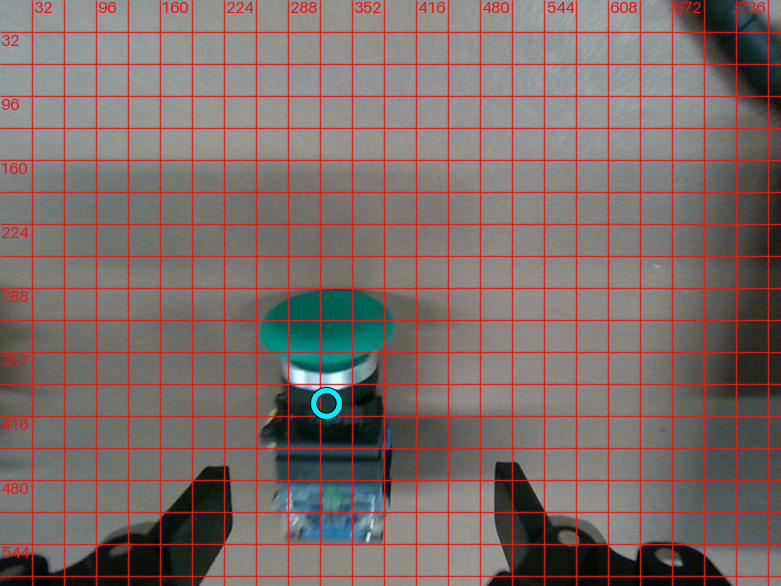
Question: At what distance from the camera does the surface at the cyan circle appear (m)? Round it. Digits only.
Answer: 0.14

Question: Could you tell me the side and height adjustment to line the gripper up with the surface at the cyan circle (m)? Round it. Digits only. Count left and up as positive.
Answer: 0.01, 0.03

